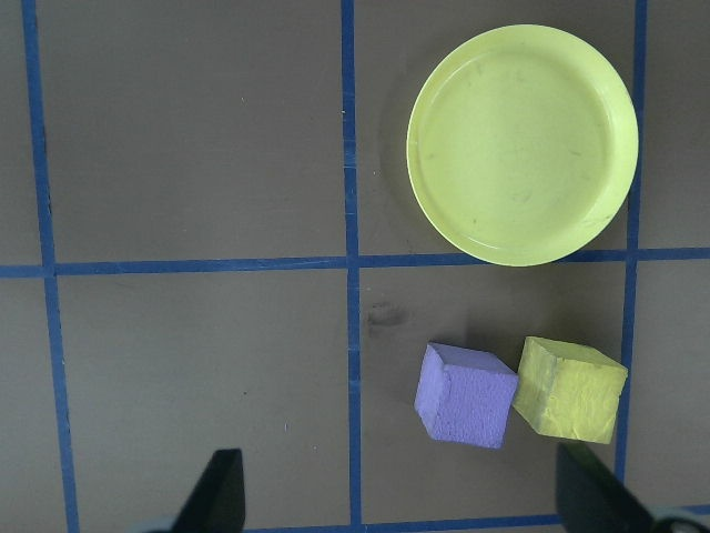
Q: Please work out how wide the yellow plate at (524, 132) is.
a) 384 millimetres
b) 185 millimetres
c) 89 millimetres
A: b
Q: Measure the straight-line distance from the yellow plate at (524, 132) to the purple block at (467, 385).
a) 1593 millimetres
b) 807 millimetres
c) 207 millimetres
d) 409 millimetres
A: c
